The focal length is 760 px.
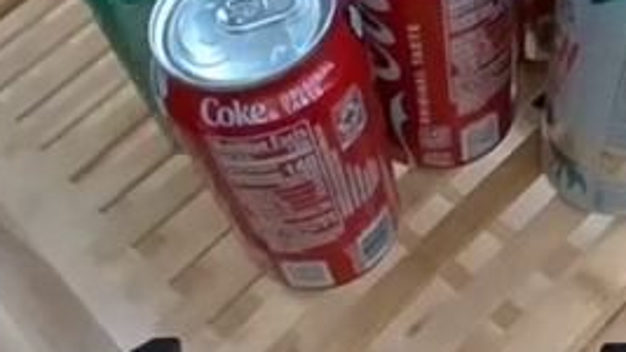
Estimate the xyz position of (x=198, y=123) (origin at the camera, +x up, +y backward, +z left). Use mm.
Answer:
(14, -216, 32)

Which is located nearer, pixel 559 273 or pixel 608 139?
pixel 608 139

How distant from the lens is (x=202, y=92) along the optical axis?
0.211 meters

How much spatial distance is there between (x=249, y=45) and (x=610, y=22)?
0.101 meters

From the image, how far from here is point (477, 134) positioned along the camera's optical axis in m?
0.301

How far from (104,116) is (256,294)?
13.2cm

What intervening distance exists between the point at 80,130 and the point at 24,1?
0.110 meters

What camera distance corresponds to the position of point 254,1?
0.723ft

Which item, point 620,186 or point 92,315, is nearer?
point 620,186

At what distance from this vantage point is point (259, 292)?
311 millimetres

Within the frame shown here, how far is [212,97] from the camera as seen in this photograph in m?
0.211

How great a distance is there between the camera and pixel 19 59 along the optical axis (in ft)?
1.366

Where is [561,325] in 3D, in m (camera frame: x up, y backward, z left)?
(-0.056, -0.278, -0.093)

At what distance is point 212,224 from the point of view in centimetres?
33.4

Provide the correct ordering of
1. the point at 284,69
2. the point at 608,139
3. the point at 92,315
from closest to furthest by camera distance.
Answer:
the point at 284,69 < the point at 608,139 < the point at 92,315

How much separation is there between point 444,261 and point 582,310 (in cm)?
5.6

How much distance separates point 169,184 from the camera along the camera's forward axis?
35.2cm

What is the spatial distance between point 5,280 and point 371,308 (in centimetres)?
34.9

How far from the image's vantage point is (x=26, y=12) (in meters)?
0.437

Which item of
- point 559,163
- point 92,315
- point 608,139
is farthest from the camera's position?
point 92,315

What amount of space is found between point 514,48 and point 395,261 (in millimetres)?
94

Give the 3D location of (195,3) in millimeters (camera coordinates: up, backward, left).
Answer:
(49, -226, 34)
